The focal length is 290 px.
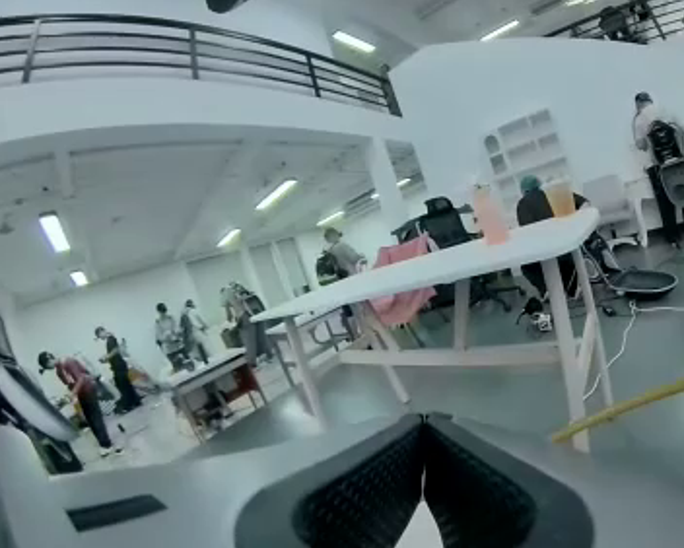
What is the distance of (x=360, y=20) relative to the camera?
4.195 meters

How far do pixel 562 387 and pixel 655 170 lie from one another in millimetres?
2596

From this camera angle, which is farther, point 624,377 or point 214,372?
point 214,372

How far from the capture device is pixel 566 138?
2561mm

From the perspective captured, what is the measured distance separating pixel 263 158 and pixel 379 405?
3390 mm

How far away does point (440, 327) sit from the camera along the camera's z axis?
98.94 inches

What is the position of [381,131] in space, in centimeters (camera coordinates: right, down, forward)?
(46.5, -193.1, 368.3)

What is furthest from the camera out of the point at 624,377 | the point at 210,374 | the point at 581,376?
the point at 210,374

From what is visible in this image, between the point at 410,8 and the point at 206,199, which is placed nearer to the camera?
the point at 206,199

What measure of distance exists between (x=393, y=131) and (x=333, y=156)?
1.012m

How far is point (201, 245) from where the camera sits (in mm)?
6147

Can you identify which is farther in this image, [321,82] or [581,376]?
[321,82]

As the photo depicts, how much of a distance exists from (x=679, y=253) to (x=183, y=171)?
531.1 cm

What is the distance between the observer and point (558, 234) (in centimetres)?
40.0

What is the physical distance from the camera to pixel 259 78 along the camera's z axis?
2.990 m

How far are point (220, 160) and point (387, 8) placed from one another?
15.048 ft

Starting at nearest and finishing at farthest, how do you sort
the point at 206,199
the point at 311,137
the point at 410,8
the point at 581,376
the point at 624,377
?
the point at 581,376
the point at 624,377
the point at 311,137
the point at 206,199
the point at 410,8

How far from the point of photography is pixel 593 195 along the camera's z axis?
8.085 ft

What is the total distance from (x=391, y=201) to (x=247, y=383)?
2631 mm

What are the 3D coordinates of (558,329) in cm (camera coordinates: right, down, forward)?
(37.3, 10.4, 41.3)

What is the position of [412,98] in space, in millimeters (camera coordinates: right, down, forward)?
(936, -2639, 3850)

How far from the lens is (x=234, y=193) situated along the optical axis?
446.7cm

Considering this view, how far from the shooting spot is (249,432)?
77.07 inches
